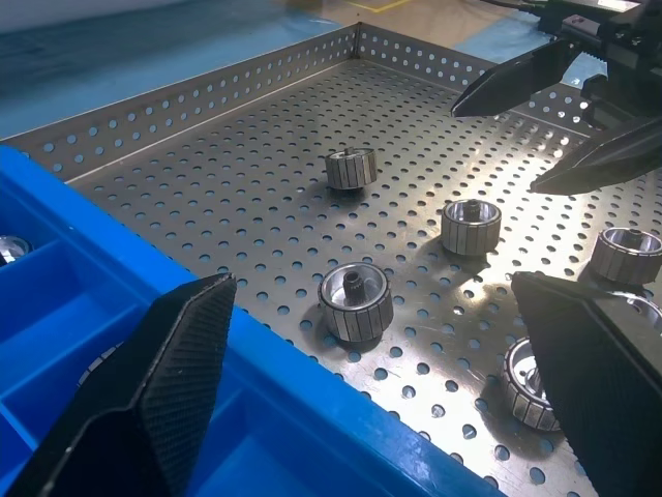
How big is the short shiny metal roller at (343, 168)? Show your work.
Actual size ≈ 3.3 cm
Endpoints: (327, 170), (375, 165)
Size in the image = √((375 − 327)² + (170 − 165)²) = 48 px
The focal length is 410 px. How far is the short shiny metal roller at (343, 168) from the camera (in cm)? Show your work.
Distance from the camera = focal length × actual size / size in the image = 410 × 3.3 / 48 = 28.2 cm
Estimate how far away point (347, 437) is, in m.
0.113
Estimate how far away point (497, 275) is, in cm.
24.7
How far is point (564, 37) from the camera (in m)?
0.211
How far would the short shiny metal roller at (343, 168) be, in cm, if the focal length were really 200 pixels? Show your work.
Distance from the camera = focal length × actual size / size in the image = 200 × 3.3 / 48 = 13.8 cm
